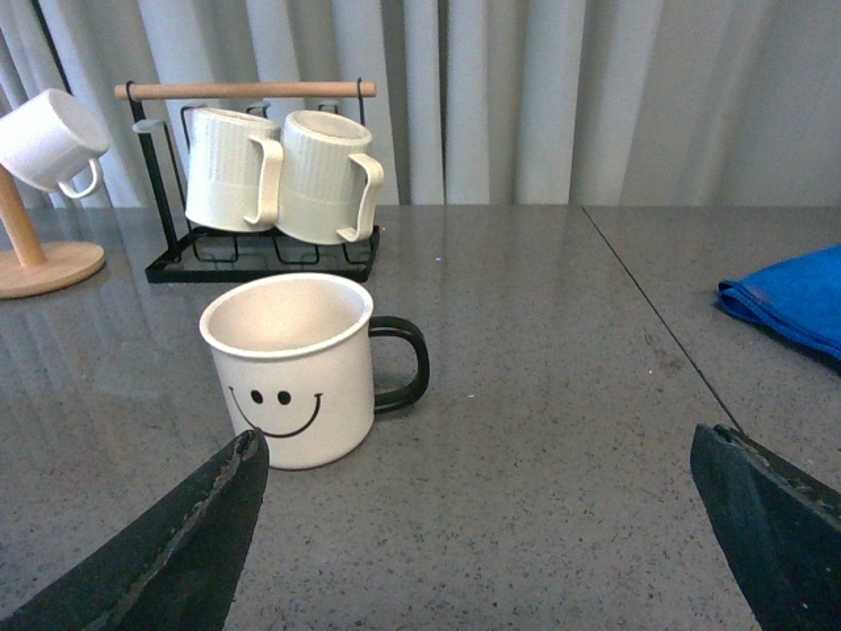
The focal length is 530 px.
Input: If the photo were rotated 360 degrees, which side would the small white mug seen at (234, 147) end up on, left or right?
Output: left
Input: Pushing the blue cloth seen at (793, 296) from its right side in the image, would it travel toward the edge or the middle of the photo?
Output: the middle
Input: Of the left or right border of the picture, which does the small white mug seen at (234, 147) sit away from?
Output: right
